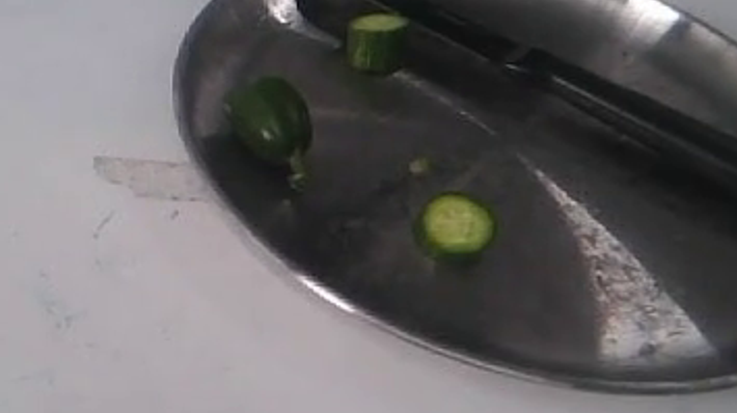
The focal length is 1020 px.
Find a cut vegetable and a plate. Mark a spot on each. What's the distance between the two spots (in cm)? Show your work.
Cut vegetable: pixel (453, 229), depth ≈ 33.0 cm
Plate: pixel (623, 279), depth ≈ 33.9 cm
Offset in the image plane ≈ 6.0 cm
Depth offset = 33.9 - 33.0 = 0.9 cm
Straight-line distance = √(offset in the image plane² + depth offset²) = √(6.0² + 0.9²) = 6.1 cm
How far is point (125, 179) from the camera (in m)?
0.35
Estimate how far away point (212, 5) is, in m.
0.41
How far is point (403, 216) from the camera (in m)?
0.35
